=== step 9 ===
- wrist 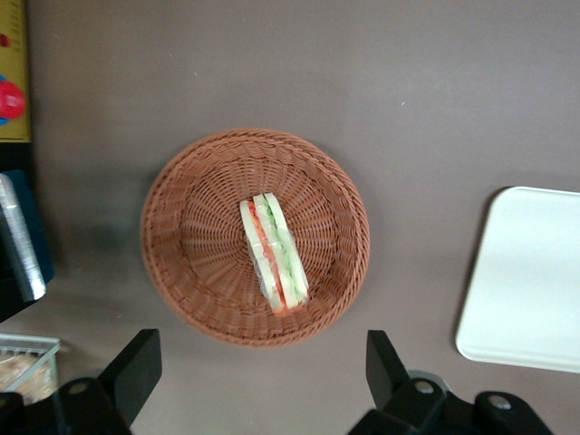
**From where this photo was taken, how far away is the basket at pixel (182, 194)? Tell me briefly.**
Close to 469 millimetres.

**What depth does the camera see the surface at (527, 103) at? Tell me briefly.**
That's 436 millimetres.

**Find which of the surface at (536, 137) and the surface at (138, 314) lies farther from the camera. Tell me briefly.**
The surface at (138, 314), by depth.

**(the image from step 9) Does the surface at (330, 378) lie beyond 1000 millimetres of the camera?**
nope

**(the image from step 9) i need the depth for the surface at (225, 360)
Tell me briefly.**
Approximately 554 millimetres.

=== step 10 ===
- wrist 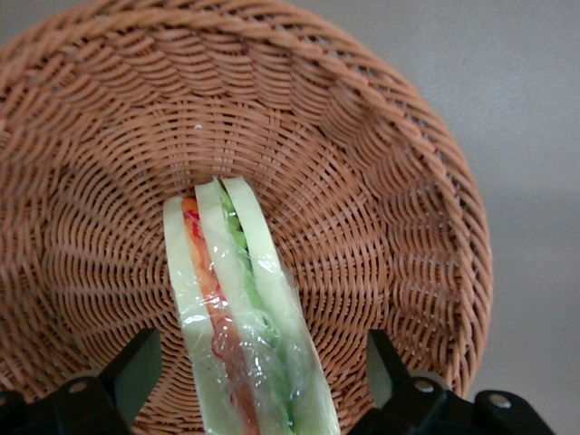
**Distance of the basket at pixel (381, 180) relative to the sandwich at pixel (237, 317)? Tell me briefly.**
That's roughly 101 millimetres.

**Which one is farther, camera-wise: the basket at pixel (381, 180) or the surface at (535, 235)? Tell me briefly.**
The surface at (535, 235) is farther.

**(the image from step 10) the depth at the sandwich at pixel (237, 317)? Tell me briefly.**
Close to 144 millimetres.

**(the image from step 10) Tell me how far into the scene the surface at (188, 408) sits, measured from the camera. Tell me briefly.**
Estimated at 235 millimetres.

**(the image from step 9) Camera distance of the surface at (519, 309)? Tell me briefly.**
It's 506 millimetres away.

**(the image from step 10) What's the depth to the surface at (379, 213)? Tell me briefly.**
Looks like 199 millimetres.

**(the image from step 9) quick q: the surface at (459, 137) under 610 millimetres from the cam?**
yep

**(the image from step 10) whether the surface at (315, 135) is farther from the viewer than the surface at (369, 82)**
yep

